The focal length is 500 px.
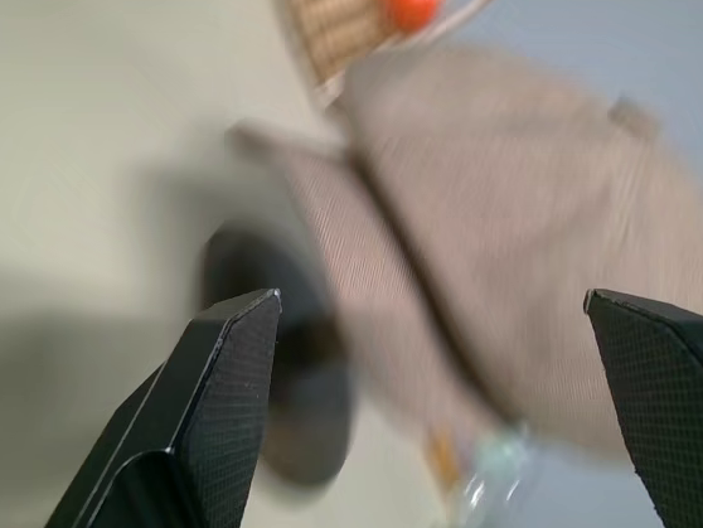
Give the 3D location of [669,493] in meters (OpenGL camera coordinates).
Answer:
(0.049, -0.035, -0.074)

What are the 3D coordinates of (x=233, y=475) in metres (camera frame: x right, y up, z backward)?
(-0.018, -0.032, -0.074)

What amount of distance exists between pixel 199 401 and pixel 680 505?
0.071 meters

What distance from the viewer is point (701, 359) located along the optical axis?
0.068 m

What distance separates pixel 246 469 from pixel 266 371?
20 mm

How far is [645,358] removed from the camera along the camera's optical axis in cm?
8.1

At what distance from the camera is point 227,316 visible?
0.264 feet

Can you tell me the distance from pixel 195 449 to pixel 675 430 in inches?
2.73

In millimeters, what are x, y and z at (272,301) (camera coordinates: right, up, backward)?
(-16, -8, -100)

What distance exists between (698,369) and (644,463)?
0.077 ft

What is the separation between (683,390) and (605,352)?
0.086 ft

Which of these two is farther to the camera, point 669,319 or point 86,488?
point 669,319

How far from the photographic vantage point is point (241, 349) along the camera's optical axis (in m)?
0.079

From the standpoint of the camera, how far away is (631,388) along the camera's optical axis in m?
0.086

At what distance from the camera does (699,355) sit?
0.069m

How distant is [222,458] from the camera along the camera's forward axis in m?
0.070

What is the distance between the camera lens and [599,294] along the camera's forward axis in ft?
0.327

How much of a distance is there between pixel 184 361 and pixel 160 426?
0.45 inches

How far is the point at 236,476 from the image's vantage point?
0.075 metres
